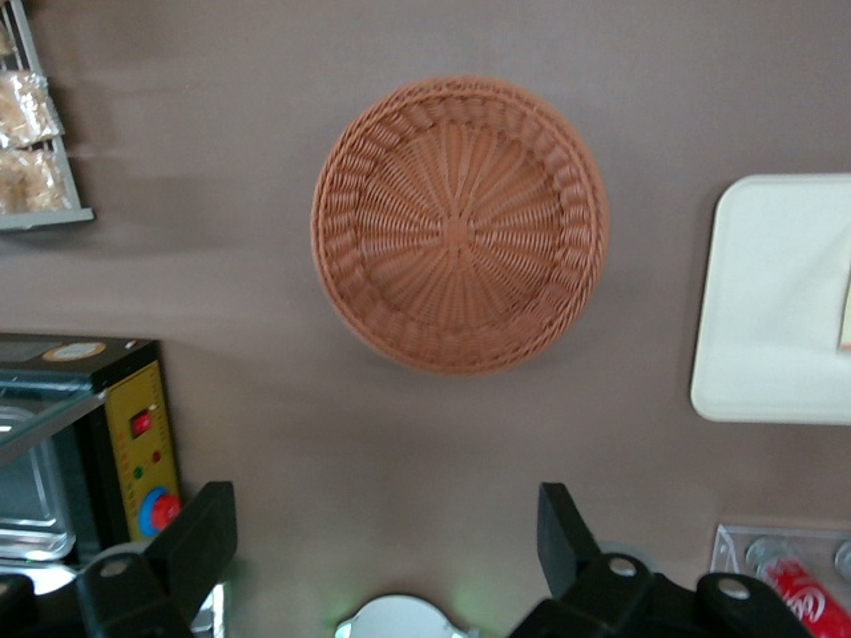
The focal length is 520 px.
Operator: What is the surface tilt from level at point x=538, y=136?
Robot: approximately 62 degrees
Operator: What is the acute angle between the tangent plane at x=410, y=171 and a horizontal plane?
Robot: approximately 1 degree
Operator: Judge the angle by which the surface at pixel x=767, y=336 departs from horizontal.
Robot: approximately 1 degree
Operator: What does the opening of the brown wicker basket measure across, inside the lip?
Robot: approximately 0.275 metres
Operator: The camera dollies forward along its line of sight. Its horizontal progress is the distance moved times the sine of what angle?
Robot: approximately 18 degrees
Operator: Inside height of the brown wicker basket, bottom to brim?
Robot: approximately 0.044 metres
